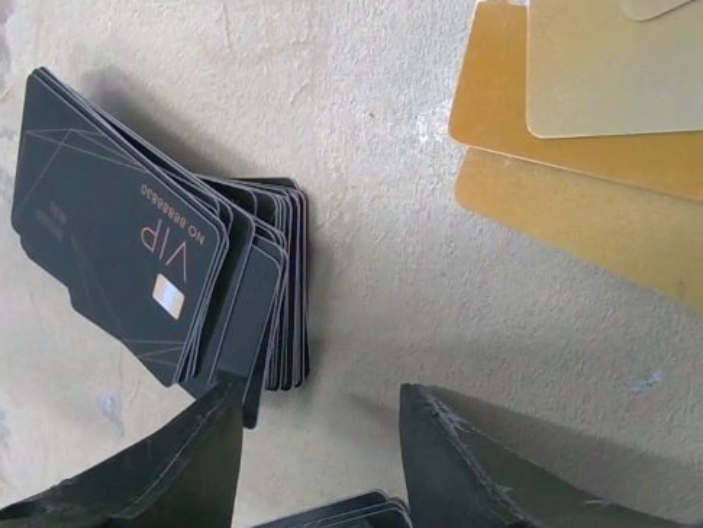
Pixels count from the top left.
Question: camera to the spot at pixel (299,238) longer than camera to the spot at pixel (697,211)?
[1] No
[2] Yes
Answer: [2] Yes

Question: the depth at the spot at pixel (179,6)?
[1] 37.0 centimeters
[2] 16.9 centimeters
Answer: [2] 16.9 centimeters

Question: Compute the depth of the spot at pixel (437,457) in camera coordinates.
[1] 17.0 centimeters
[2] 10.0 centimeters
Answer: [2] 10.0 centimeters

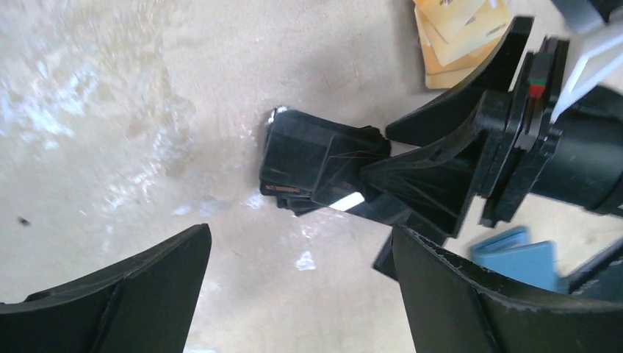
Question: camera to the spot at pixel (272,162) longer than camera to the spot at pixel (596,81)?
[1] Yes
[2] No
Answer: [1] Yes

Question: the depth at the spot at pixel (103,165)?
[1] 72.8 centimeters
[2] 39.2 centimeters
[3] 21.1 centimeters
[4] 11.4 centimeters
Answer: [3] 21.1 centimeters

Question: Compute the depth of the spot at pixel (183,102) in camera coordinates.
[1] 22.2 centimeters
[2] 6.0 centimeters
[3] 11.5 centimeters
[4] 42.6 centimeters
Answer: [1] 22.2 centimeters

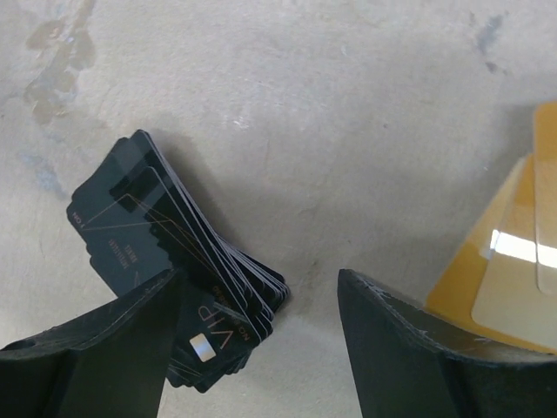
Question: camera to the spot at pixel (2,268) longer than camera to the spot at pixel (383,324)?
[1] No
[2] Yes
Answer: [2] Yes

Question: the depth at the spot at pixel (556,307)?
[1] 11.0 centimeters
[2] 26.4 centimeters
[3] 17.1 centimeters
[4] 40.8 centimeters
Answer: [1] 11.0 centimeters

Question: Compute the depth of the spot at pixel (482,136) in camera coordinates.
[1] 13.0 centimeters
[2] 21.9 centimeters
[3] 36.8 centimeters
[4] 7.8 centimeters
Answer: [1] 13.0 centimeters

